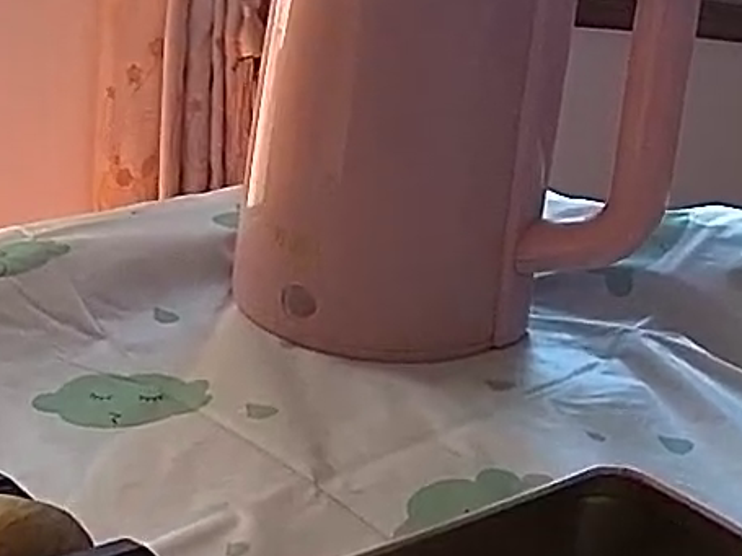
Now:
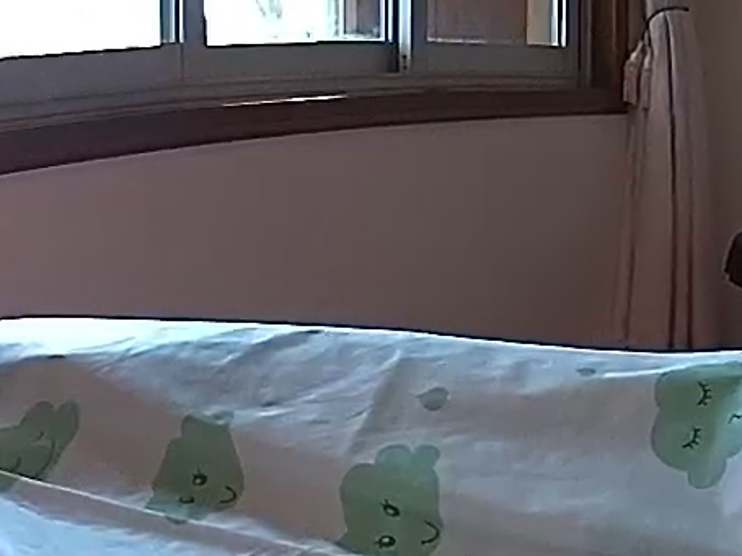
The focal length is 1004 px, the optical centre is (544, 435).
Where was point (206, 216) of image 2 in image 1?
[731, 115]
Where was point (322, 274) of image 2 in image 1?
out of view
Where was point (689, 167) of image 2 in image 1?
out of view
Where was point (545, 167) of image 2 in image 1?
out of view
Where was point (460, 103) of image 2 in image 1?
out of view
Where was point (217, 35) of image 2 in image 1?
out of view
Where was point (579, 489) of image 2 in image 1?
out of view
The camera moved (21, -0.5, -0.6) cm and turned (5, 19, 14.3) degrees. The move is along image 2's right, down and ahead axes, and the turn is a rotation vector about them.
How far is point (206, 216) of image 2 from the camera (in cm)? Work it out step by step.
Match in image 1: (731, 115)
Lens distortion: too large to triangulate
Depth ~ 144.3 cm
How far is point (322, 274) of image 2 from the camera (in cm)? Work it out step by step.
Match in image 1: out of view, so can't triangulate
Depth ~ 167.0 cm
